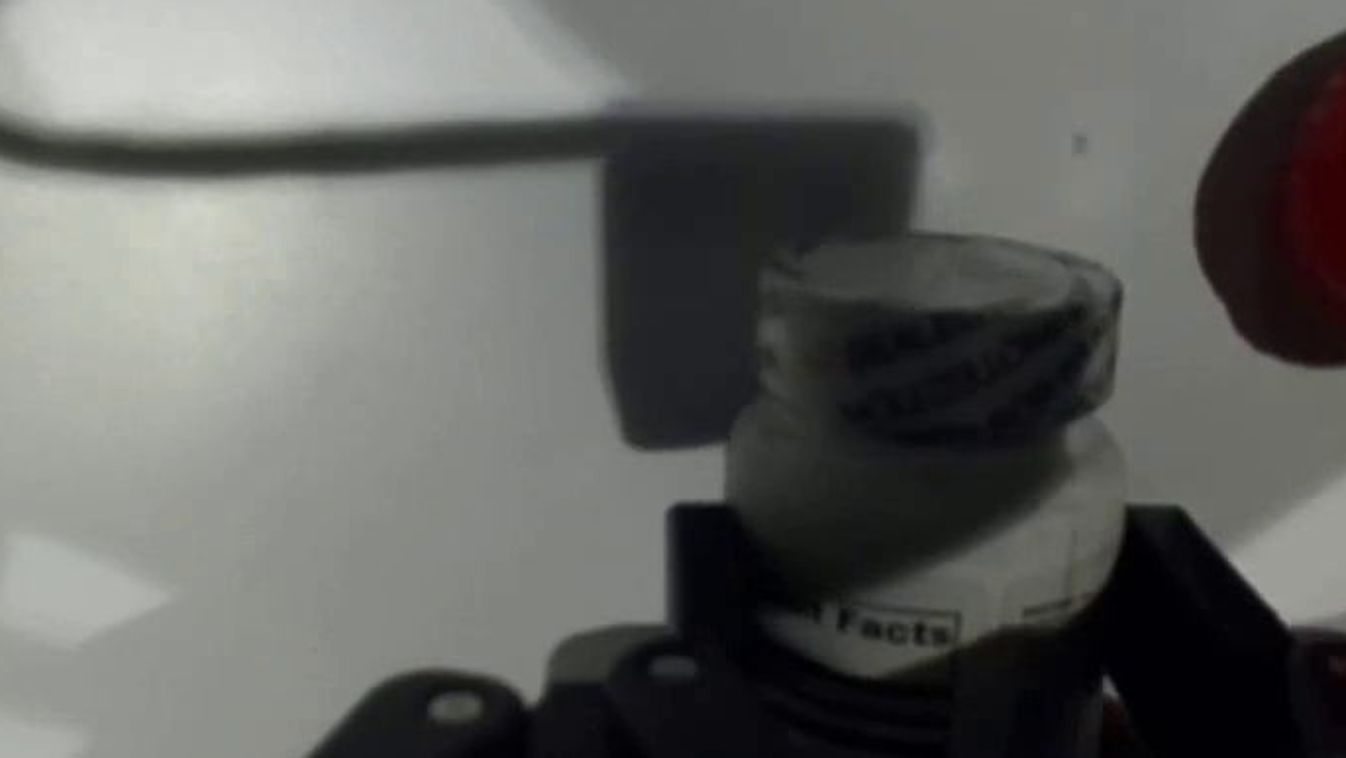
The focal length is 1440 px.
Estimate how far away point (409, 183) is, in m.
0.18
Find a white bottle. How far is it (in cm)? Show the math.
Position in the image: (921, 464)
Edges: (926, 234), (926, 680)
Apparent size = 680 − 234 = 446 px
Physical size ≈ 4.8 cm
Depth = focal length × physical size ÷ apparent size = 1440 × 4.8 ÷ 446 = 15.5 cm
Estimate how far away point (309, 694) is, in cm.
20.9
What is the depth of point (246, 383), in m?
0.19
